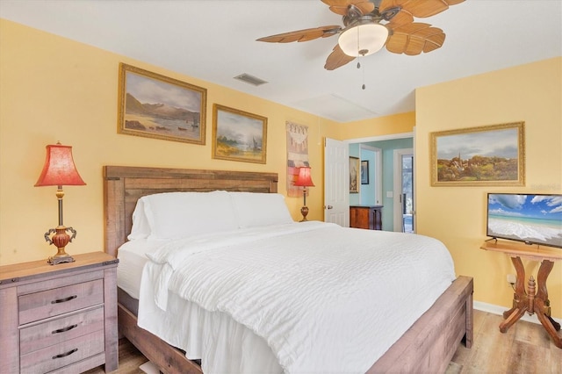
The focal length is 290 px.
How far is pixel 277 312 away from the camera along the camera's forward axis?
1.17 metres

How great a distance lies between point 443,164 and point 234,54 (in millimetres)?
2573

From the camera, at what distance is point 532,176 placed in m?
2.84

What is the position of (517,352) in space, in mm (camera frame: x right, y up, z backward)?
(1842, -1289, -2281)

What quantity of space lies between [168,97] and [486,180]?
3.41 m

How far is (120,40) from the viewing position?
2396 mm

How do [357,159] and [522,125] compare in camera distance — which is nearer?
[522,125]

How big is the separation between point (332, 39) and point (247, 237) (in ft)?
5.70

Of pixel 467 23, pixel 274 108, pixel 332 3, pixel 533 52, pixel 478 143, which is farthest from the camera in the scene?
pixel 274 108

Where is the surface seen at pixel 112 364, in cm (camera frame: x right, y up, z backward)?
(-117, -124, -205)

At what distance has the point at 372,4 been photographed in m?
1.60

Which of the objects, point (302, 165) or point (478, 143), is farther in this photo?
point (302, 165)

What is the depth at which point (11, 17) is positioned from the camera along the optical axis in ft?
6.80

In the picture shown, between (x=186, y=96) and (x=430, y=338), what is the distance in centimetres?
295

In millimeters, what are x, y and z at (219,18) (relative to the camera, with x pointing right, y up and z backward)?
(-435, 1198, -2088)

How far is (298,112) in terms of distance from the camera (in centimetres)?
448

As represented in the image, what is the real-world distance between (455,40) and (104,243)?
338 centimetres

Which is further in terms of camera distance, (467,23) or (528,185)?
(528,185)

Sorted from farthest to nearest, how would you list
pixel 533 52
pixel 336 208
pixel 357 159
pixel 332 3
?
pixel 357 159, pixel 336 208, pixel 533 52, pixel 332 3

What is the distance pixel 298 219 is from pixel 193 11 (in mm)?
3090

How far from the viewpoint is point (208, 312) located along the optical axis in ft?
4.83

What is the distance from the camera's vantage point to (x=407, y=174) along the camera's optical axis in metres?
6.82

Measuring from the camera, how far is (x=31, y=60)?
2.19 meters
